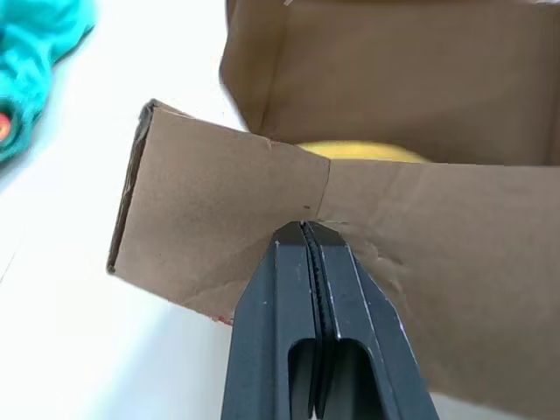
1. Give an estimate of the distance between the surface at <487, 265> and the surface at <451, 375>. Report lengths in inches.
approximately 1.2 inches
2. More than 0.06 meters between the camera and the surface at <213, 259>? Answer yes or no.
yes
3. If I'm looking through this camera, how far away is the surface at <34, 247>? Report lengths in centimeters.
approximately 22.2 centimeters
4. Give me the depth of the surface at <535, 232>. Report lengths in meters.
approximately 0.084 meters
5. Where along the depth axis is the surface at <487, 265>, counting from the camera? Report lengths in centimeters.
approximately 8.8 centimeters
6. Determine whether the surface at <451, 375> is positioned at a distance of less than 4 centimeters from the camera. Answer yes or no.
no
